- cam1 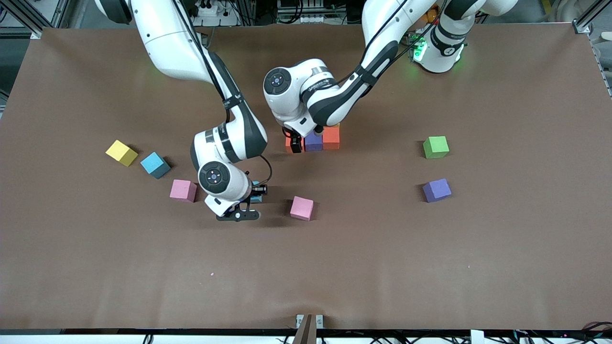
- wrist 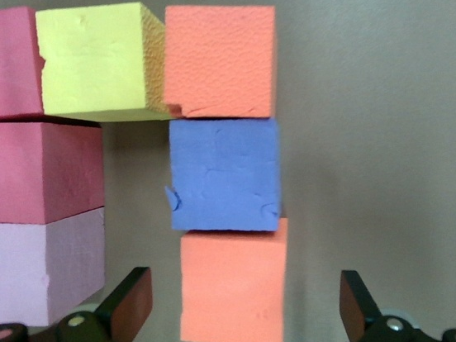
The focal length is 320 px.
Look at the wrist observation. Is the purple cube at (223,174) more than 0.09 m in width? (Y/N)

N

